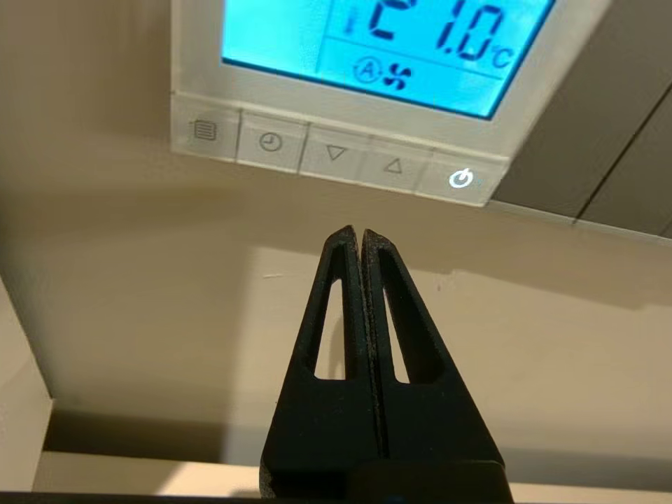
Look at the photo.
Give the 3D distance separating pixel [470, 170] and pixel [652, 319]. About 5.4 in.
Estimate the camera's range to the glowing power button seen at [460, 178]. About 4.8 in.
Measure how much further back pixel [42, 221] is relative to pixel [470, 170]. About 1.0 in.
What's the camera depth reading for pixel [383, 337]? About 3.6 in.
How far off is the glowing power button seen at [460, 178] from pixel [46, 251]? About 5.5 in.
